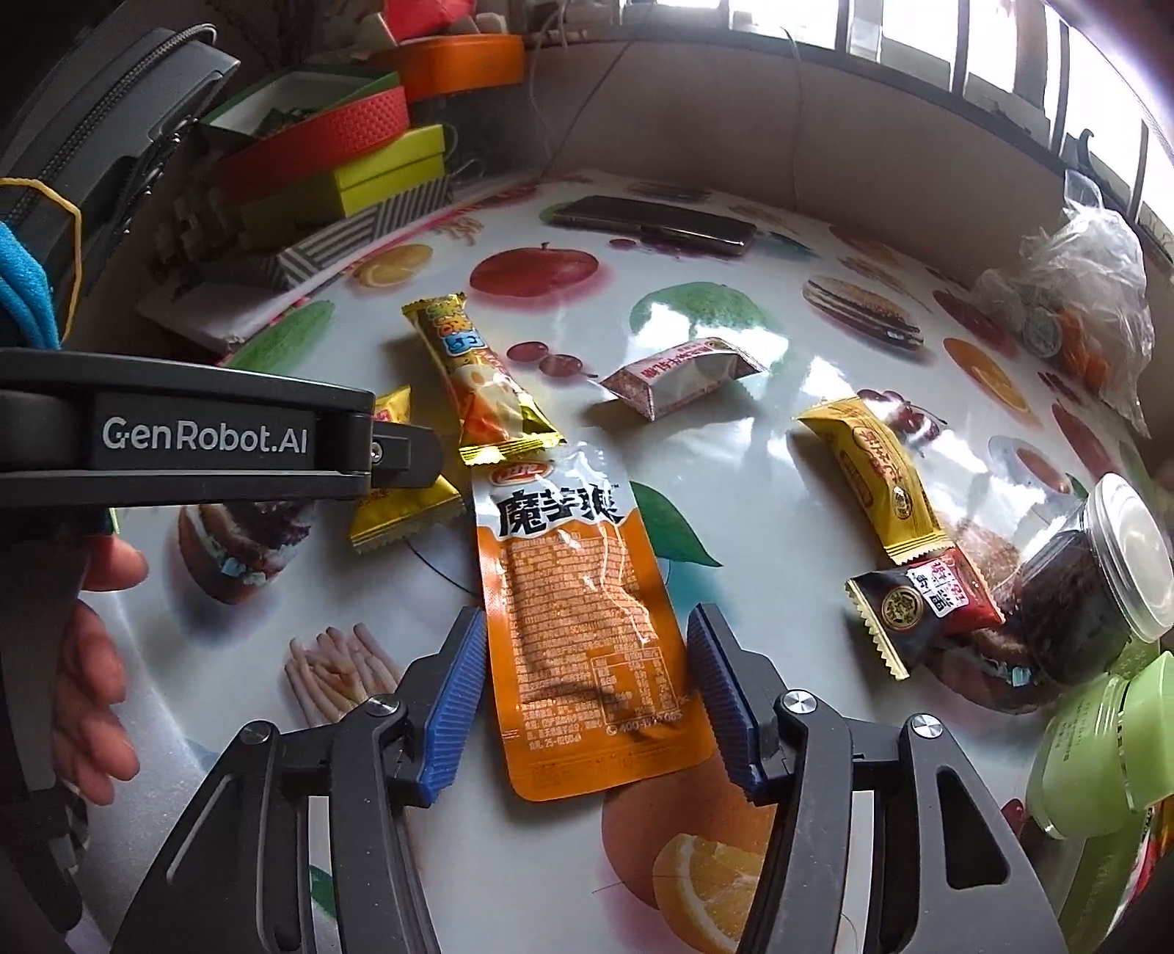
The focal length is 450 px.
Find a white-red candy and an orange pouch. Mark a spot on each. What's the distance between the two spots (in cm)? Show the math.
White-red candy: at (676, 373), depth ~ 16.9 cm
Orange pouch: at (580, 602), depth ~ 12.3 cm
Difference across the image ~ 8.6 cm
Depth difference = 16.9 - 12.3 = 4.6 cm
Total distance = sqrt(difference across the image**2 + depth difference**2) = sqrt(8.6**2 + 4.6**2) = 9.8 cm
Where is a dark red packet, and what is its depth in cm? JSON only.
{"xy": [925, 602], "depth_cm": 10.6}
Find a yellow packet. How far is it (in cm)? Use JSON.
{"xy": [874, 469], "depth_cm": 13.7}
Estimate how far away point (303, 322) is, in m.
0.243
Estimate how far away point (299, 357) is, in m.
0.218
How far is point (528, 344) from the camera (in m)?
0.211
